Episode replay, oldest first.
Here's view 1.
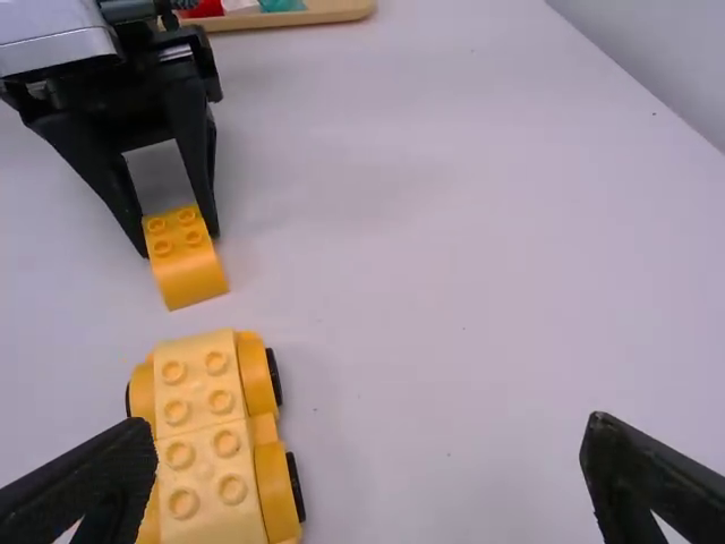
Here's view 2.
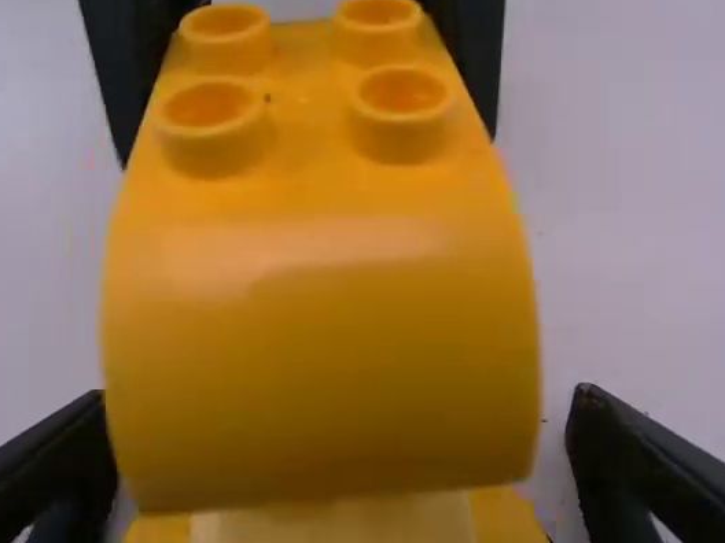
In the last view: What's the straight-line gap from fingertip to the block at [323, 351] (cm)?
The gap from the gripper tips to the block at [323, 351] is around 5.9 centimetres.

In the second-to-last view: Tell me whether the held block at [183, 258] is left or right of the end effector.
Horizontally, the held block at [183, 258] is offset from the gripper to the left.

